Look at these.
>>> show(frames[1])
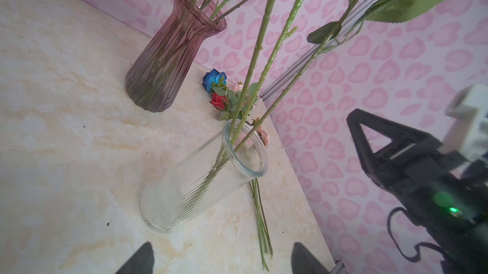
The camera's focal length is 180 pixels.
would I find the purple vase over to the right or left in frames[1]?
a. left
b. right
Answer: a. left
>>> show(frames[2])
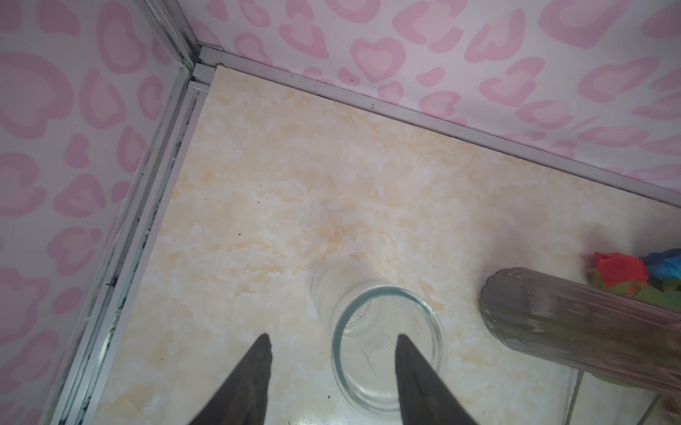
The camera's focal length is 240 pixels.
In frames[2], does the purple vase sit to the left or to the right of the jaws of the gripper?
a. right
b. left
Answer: a. right
